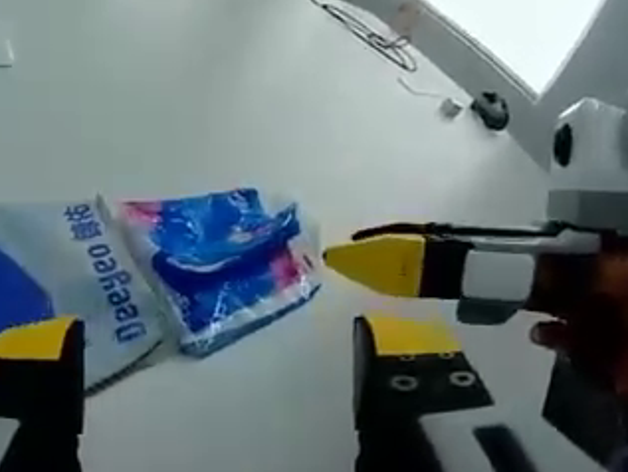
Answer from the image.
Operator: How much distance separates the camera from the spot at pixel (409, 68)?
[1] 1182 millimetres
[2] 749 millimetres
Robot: 1
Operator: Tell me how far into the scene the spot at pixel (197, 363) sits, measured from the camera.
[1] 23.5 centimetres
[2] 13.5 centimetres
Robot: 1
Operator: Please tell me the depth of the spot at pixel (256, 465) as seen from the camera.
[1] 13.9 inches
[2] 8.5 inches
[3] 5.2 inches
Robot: 2
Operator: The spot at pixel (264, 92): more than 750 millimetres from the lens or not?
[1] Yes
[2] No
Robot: 2
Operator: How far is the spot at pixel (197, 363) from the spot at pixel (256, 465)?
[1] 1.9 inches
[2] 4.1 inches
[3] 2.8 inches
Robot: 3
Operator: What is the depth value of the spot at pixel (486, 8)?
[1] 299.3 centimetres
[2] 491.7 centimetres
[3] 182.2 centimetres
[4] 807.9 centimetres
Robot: 3
